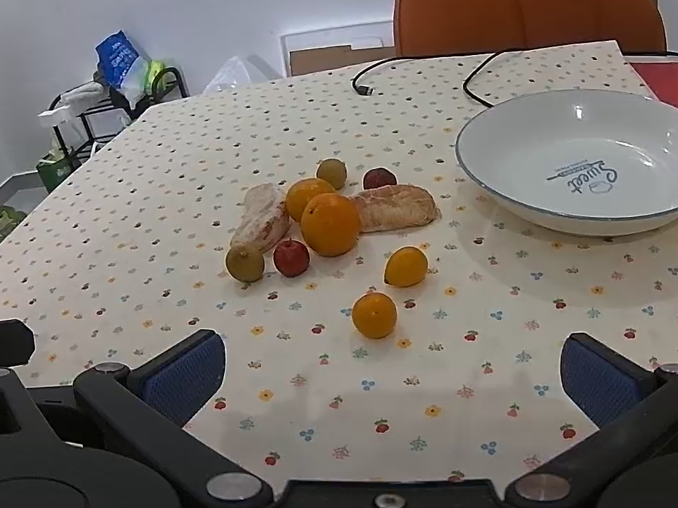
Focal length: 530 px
width of the yellow fruit near (x=373, y=315) in scene = 24 millimetres
nearer item, the small orange near (x=330, y=222) vs the white bowl near (x=580, y=162) = the small orange
the small orange near (x=330, y=222) width (real) = 39 millimetres
